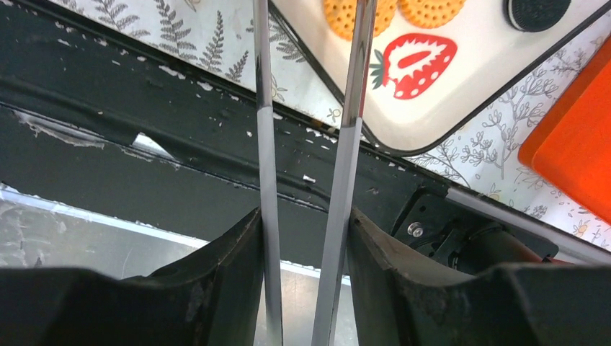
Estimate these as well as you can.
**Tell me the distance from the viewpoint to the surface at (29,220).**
22.1 cm

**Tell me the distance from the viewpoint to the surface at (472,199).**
29.7 cm

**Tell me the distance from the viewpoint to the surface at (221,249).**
9.3 cm

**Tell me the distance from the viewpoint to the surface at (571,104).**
25.8 cm

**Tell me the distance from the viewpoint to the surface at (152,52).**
19.6 cm

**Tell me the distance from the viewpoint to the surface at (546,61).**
25.1 cm

